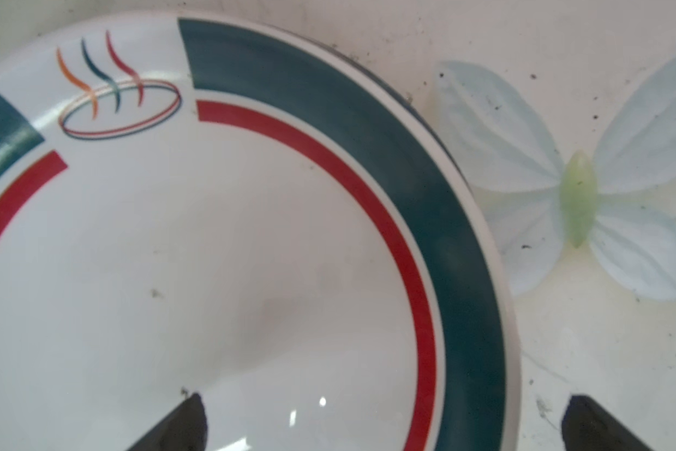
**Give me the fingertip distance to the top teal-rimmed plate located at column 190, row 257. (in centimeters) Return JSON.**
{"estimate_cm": 7.1}

